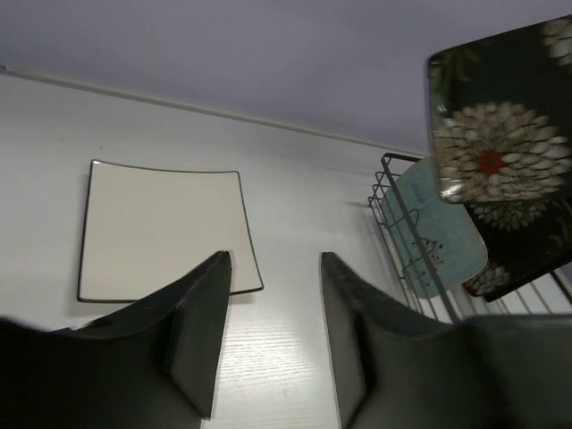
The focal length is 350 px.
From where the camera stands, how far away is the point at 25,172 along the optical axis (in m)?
0.449

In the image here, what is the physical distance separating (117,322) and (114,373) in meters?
0.024

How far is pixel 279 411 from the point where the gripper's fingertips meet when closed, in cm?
29.6

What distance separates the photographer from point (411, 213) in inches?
22.00

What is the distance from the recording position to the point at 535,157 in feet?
1.185

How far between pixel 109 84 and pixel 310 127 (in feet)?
1.332

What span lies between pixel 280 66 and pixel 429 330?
672mm

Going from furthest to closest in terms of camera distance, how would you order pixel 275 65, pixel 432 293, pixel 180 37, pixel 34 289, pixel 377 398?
pixel 275 65 > pixel 180 37 > pixel 432 293 > pixel 34 289 > pixel 377 398

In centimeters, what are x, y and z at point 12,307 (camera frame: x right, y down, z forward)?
(-27.8, 8.8, 34.8)

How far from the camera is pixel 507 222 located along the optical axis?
1.768ft

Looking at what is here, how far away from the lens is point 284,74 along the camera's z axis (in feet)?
2.213

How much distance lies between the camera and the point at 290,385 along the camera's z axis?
0.397m

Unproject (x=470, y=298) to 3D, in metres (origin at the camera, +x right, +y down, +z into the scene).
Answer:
(0.311, 0.135, 0.592)

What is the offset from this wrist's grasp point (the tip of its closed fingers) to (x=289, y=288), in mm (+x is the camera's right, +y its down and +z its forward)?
(7, 78, 332)

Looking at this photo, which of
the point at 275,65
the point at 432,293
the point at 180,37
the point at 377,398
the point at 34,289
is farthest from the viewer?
the point at 275,65

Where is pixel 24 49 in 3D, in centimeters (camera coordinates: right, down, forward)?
(-43.3, -27.9, 56.8)

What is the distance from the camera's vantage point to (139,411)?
6.6 cm

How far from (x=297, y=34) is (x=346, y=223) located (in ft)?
1.138

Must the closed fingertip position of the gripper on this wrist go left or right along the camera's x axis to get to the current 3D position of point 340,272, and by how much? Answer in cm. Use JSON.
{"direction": "right", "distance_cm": 2.3}

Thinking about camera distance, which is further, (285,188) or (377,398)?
(285,188)

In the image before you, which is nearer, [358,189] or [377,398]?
[377,398]

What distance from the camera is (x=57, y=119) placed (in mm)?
529

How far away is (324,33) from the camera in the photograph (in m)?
0.624

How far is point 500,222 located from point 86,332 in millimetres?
612

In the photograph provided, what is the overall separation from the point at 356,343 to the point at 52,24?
27.32 inches

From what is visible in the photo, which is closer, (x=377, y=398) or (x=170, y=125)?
(x=377, y=398)

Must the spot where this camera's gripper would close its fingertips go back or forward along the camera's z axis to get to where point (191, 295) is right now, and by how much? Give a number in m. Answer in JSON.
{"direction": "back", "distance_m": 0.055}
